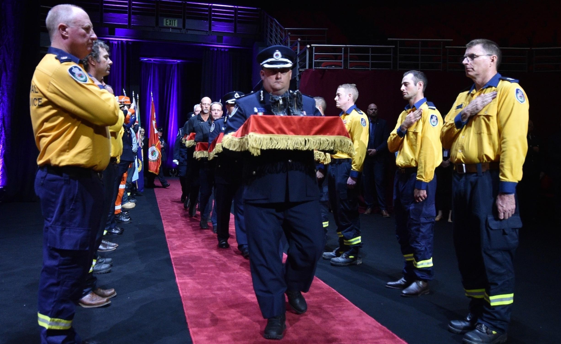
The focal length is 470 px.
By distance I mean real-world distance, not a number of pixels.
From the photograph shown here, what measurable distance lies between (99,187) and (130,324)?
1.03 meters

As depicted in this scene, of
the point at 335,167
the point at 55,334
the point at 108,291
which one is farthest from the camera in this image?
the point at 335,167

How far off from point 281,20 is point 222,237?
33.4 feet

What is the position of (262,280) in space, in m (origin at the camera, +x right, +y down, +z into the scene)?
(-0.10, 0.61, 2.64)

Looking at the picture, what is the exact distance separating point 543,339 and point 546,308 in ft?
2.31

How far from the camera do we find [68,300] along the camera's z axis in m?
2.10

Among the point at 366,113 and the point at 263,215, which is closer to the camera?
the point at 263,215

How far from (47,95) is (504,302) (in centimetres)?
254

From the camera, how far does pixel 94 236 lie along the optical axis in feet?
7.31

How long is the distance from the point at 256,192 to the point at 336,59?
318 inches

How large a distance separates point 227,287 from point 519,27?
454 inches

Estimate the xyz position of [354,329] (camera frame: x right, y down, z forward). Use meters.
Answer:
(0.44, 0.94, 2.80)

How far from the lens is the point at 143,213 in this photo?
7698mm

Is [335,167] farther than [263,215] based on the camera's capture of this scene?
Yes

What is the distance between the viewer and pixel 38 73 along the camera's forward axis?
2060 millimetres

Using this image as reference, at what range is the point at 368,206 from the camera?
818cm

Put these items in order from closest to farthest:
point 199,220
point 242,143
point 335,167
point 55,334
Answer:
point 55,334 → point 242,143 → point 335,167 → point 199,220

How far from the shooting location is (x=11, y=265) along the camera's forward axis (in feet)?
13.7

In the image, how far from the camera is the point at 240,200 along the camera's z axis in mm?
4290

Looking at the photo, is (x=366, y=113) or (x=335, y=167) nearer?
(x=335, y=167)

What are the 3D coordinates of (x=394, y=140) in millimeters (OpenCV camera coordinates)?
(906, -249, 3802)

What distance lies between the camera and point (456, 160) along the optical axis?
2790 millimetres

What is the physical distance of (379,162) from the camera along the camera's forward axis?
8119mm
